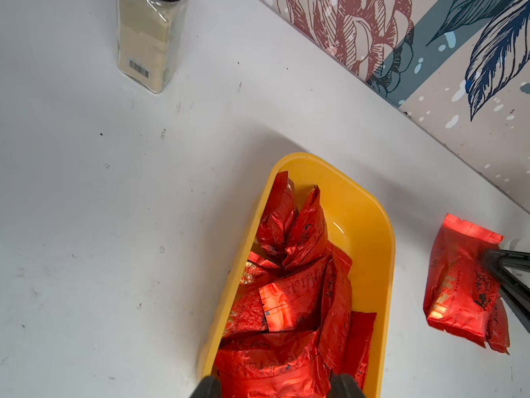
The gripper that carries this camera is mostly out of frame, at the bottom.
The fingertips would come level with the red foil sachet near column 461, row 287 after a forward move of 0.119m.
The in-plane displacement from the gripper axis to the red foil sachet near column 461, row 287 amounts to 0.154m to the right and 0.051m down.
